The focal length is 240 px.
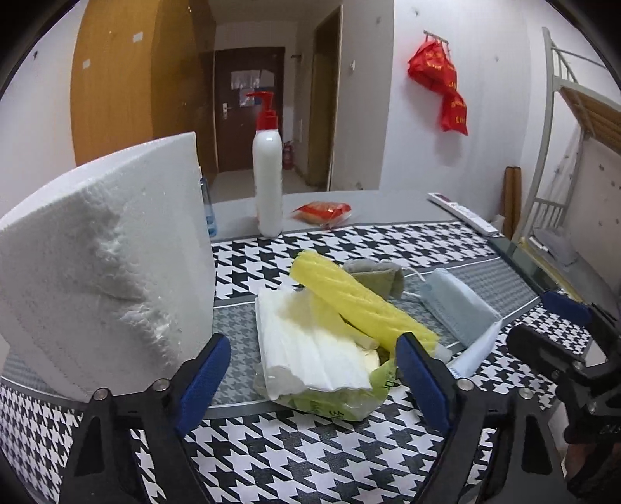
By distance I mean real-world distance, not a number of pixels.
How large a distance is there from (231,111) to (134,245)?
12.467 feet

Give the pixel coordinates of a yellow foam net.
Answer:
[361,306]

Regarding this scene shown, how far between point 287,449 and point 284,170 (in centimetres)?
368.7

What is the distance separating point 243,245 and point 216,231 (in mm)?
66

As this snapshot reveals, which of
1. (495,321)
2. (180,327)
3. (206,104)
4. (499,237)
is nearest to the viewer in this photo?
(180,327)

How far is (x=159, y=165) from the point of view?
9.9 centimetres

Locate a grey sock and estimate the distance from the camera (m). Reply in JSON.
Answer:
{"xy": [377, 275], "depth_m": 0.193}

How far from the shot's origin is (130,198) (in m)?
0.071

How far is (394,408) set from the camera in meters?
0.149

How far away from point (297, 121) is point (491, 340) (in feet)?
11.500

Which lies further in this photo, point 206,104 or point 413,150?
point 206,104

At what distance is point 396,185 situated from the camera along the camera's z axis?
1.351 meters

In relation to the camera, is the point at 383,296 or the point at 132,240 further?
the point at 383,296

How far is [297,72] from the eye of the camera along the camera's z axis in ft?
8.305

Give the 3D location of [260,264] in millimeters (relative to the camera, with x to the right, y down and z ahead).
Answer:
(-62, -6, 282)

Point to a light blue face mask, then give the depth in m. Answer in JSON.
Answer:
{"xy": [458, 306], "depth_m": 0.194}

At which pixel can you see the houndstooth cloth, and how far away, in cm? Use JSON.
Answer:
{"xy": [311, 458], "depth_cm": 12.0}

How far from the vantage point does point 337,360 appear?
0.437 ft

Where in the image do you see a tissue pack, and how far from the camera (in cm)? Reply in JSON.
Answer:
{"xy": [311, 349], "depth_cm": 14.0}

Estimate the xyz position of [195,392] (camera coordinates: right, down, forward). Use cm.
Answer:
(-4.1, 4.3, 6.9)

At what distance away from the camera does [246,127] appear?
3063 millimetres

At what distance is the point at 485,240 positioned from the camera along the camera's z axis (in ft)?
1.210

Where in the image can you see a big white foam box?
(97, 279)
